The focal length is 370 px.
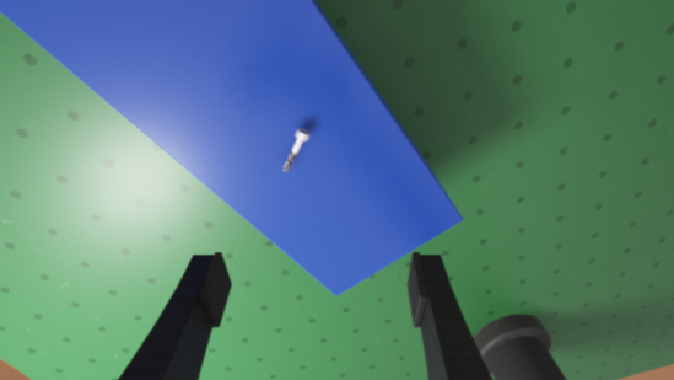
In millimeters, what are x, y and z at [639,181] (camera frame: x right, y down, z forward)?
(279, -8, 335)

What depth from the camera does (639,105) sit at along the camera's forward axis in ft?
0.962

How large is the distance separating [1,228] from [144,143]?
0.458 ft

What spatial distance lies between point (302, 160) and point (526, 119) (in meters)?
0.191

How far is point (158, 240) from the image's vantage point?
316mm

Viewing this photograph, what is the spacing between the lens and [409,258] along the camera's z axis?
14.05 inches

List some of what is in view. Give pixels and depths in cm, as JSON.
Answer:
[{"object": "bolt", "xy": [296, 148], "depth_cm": 19.8}, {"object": "box", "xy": [248, 106], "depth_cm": 19.0}]

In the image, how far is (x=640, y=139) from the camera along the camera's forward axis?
1.020 ft

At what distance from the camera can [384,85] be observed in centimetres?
26.5

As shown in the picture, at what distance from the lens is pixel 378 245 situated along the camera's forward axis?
0.814 ft

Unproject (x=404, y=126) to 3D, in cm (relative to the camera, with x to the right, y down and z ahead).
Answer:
(5.2, -4.8, 28.3)

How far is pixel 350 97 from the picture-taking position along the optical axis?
0.193 meters

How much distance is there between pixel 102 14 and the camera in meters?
0.163

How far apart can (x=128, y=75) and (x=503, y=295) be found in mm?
398

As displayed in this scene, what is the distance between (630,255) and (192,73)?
455 millimetres
